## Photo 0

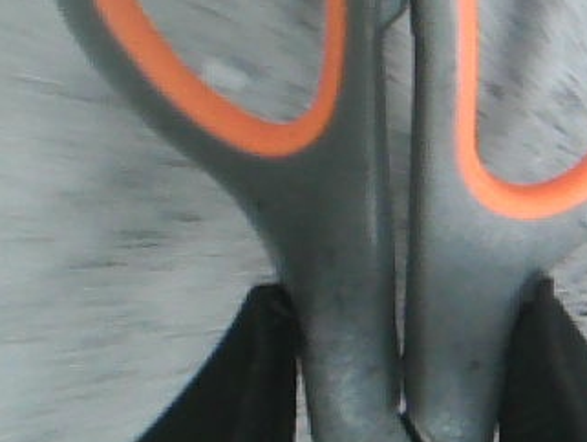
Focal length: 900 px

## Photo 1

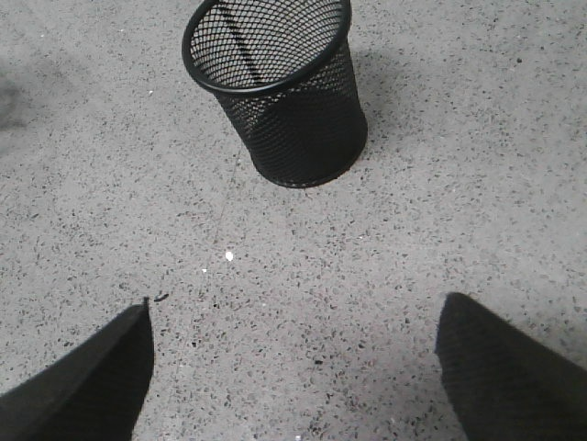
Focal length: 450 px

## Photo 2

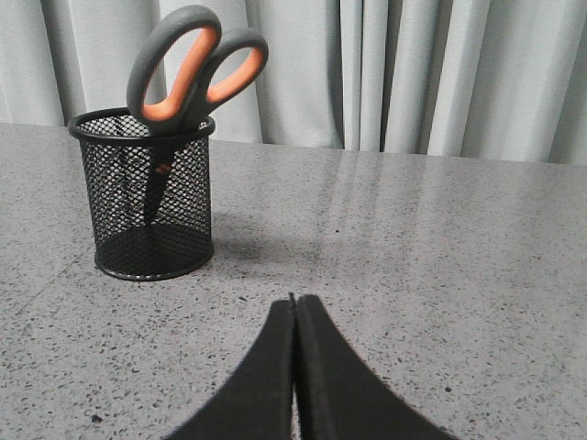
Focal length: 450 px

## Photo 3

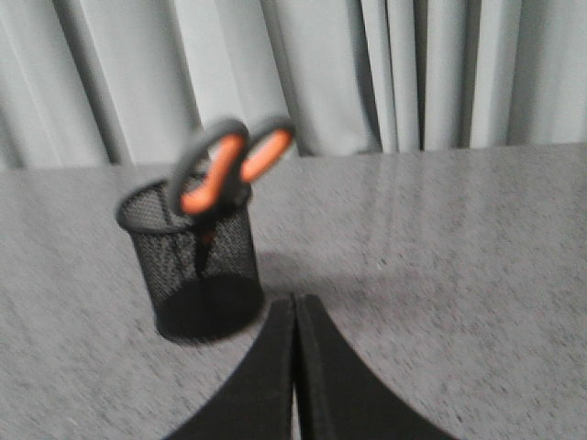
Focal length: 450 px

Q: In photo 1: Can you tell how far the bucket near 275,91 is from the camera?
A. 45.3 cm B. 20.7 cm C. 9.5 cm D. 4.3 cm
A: B.
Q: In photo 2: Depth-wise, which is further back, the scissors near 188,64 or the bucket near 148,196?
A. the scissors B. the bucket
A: B.
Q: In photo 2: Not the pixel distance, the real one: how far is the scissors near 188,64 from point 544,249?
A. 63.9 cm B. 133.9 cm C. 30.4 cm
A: C.
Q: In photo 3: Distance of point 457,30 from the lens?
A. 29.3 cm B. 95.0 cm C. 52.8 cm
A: C.
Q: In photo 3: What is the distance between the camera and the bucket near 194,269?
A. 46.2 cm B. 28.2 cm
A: B.
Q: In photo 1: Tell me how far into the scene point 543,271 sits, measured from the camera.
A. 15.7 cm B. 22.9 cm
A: B.
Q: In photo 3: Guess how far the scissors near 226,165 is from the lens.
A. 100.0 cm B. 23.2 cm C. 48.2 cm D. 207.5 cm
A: B.
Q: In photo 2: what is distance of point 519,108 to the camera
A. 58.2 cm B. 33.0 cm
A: A.
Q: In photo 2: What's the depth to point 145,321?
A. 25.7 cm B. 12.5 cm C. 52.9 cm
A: A.
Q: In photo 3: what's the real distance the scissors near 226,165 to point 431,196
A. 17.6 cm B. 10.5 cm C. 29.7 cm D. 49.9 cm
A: C.
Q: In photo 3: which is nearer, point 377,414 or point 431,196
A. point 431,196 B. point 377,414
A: B.
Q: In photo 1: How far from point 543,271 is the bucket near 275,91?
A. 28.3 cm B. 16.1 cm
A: B.
